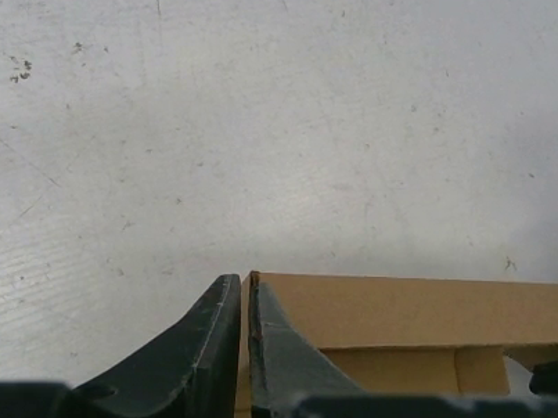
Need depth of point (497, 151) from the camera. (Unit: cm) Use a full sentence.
In camera coordinates, point (497, 151) has a depth of 32.4 cm.
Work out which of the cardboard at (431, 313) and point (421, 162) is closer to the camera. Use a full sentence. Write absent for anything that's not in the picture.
Out of the cardboard at (431, 313) and point (421, 162), closest to the camera is the cardboard at (431, 313).
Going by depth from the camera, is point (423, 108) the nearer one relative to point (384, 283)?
no
